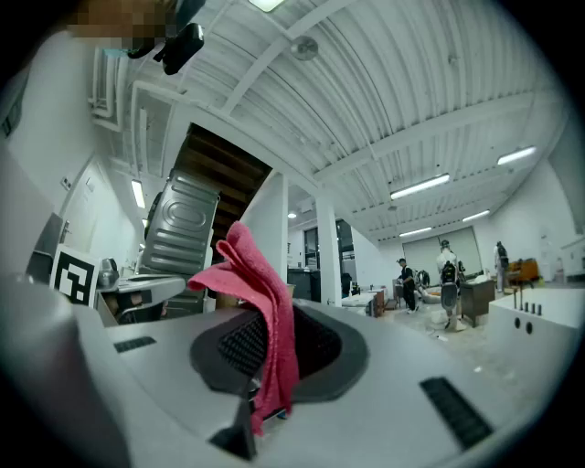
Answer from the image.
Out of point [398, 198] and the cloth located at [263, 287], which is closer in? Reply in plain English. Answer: Of the two, point [398, 198] and the cloth located at [263, 287], the one nearest the camera is the cloth located at [263, 287].
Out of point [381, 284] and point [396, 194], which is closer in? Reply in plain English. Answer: Of the two, point [381, 284] and point [396, 194], the one nearest the camera is point [396, 194].
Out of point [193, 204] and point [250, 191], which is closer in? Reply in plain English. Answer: Of the two, point [193, 204] and point [250, 191], the one nearest the camera is point [193, 204].
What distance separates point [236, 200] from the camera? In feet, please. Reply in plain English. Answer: From where the picture was taken, point [236, 200] is about 7.1 ft away.
